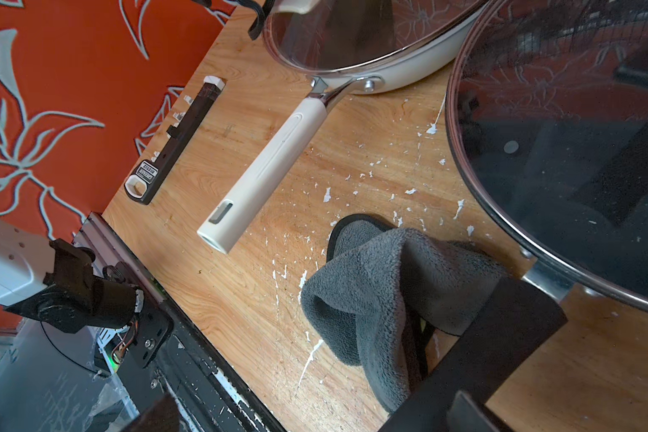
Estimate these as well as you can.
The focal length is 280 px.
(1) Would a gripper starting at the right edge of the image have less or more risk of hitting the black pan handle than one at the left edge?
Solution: More.
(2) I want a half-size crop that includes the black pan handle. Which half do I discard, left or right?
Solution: Left.
